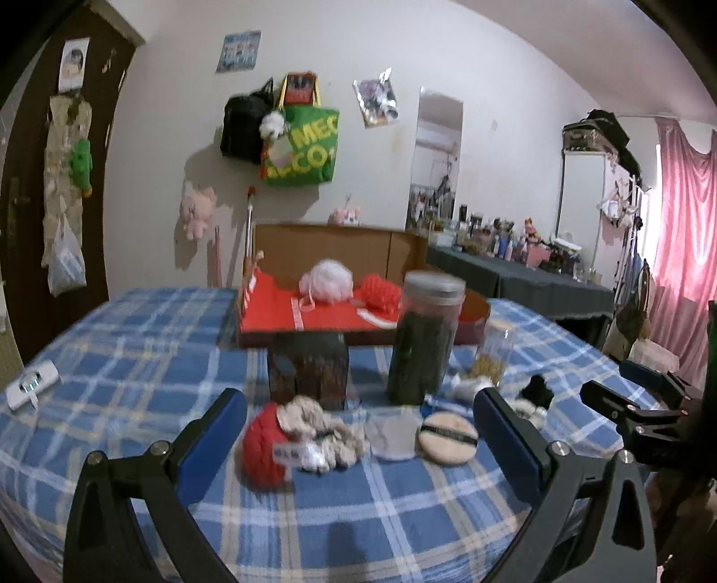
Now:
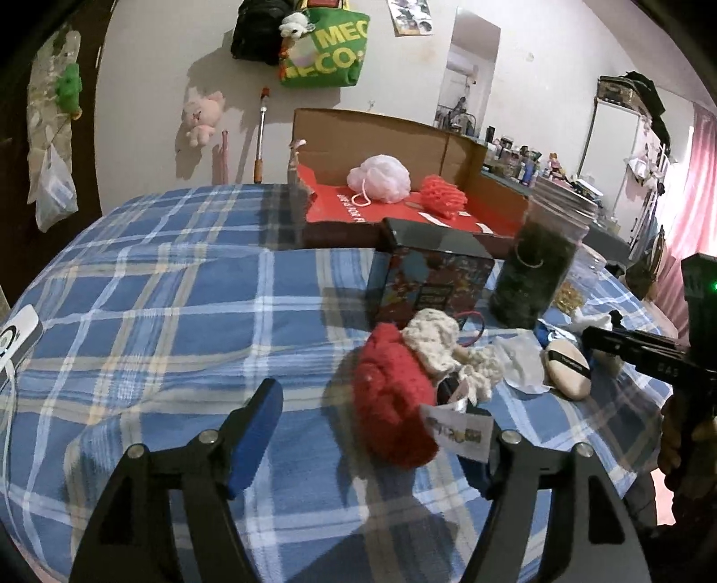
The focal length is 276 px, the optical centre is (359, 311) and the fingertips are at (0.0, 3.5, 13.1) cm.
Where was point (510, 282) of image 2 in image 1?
[397, 365]
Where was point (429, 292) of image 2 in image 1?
[303, 382]
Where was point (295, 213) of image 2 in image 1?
[240, 322]
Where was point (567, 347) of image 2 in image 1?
[449, 419]
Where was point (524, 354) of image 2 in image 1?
[393, 427]
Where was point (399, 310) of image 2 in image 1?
[285, 395]
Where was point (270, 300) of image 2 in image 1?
[210, 384]
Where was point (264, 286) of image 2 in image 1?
[209, 375]
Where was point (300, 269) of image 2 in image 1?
[234, 365]
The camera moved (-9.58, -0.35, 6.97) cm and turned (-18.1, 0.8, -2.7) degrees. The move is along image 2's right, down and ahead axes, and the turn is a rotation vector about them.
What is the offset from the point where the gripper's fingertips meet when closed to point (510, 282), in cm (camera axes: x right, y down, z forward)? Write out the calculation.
In image 1: (397, 365)
Lens distortion: too large to triangulate
Depth ≈ 20.2 cm
Right of the camera ≈ 12.5 cm
Down from the camera ≈ -2.4 cm
Offset = (right, down, depth) - fingertips = (12.5, -2.4, 20.2) - (0.0, 3.5, 13.1) = (12.5, -5.9, 7.1) cm
Would closing now pinch that exact spot? no
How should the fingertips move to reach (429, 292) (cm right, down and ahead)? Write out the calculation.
In image 1: (303, 382)
Lens distortion: small
With the camera's turn undone = (303, 382) rotated by (18.1, -0.8, 2.7) degrees = (299, 291)
Parallax in x = 299 - 429 = -130 px
Pixels from centre = 299 - 359 = -60 px
Depth = (focal length · move right - pixels from centre · move ahead) / parallax = (276 · (-9.58) - (-60) · 6.97) / (-130) = (-2644.08 - (-418.2)) / (-130) = -2225.88 / (-130) = 17.1 cm
Right of the camera = (x - centre x) · depth / focal length = (429 - 359) · 17.1 / 276 = 4.3 cm
Down from the camera = (y - centre y) · depth / focal length = (292 - 311) · 17.1 / 276 = -1.2 cm
Offset = (right, down, depth) - fingertips = (4.3, -1.2, 17.1) - (0.0, 3.5, 13.1) = (4.3, -4.7, 4.0) cm
Would closing now pinch that exact spot? no
